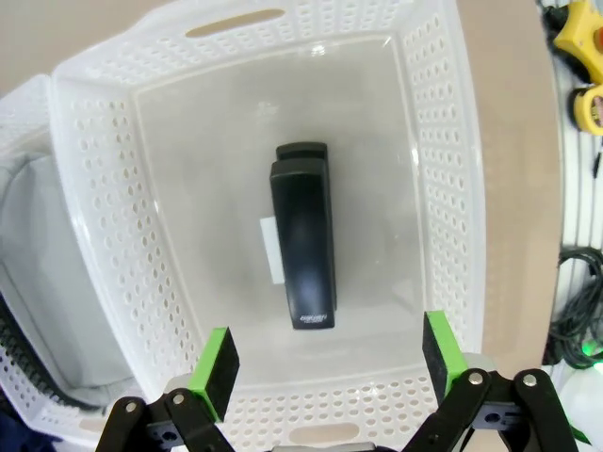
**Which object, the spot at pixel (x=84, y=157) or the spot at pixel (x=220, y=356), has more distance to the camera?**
spot at pixel (x=84, y=157)

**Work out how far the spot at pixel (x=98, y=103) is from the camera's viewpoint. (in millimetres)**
174

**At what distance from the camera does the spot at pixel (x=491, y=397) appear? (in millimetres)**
80

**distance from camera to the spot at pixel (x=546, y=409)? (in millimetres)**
65

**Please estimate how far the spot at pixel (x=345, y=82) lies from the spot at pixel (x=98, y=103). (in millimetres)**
156

